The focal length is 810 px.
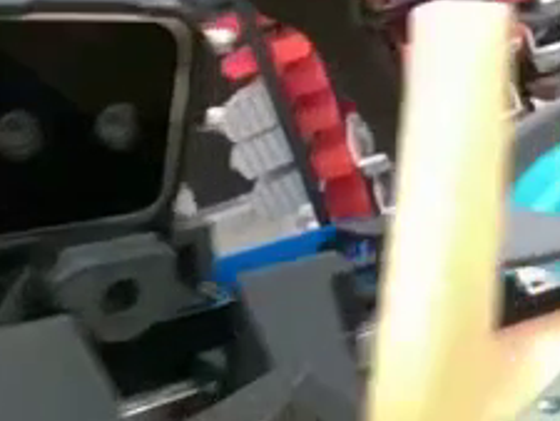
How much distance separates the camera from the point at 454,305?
85 millimetres

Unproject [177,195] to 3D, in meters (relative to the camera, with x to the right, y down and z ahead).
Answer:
(-0.021, -0.003, 0.186)

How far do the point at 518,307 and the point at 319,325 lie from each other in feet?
1.810

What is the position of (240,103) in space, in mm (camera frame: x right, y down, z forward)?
(-115, -350, 2776)

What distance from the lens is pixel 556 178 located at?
31.9 centimetres

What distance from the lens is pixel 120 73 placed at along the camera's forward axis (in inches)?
6.20

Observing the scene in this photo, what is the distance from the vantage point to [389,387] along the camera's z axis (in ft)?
0.292

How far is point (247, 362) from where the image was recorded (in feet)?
0.496

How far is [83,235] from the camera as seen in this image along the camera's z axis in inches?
6.59

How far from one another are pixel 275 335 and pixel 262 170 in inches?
105.67

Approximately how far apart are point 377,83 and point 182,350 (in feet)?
1.350

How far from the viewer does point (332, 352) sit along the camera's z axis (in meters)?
0.146

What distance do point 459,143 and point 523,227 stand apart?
15.2 cm

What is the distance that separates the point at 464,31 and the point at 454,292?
0.089 ft

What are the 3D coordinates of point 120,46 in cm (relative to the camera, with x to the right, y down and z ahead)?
(-2.7, -2.9, 15.5)

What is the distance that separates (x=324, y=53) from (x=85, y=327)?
39.7 cm

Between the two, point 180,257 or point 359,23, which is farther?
point 359,23

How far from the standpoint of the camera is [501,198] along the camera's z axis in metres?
0.086

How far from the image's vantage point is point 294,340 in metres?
0.146
